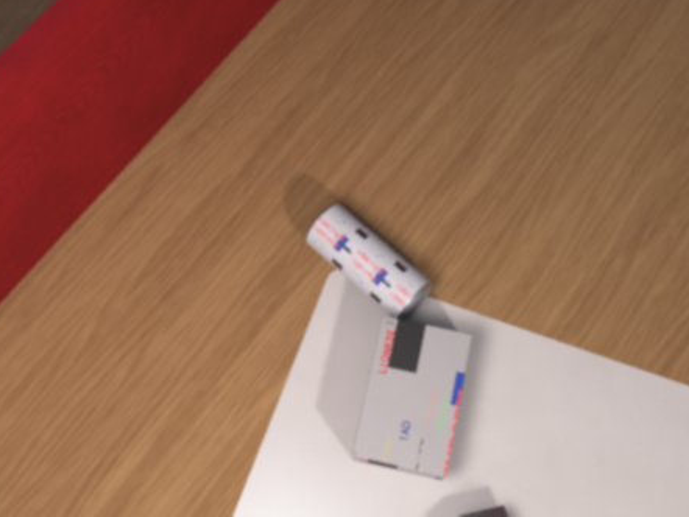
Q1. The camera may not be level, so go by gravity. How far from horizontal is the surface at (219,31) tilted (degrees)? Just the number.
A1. 90

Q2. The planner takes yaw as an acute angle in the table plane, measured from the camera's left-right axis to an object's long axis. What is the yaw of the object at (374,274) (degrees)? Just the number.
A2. 43

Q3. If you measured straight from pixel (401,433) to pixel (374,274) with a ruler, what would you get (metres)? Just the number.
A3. 0.16

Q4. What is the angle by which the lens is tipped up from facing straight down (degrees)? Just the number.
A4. 18

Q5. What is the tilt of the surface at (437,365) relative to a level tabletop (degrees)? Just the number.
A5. 0

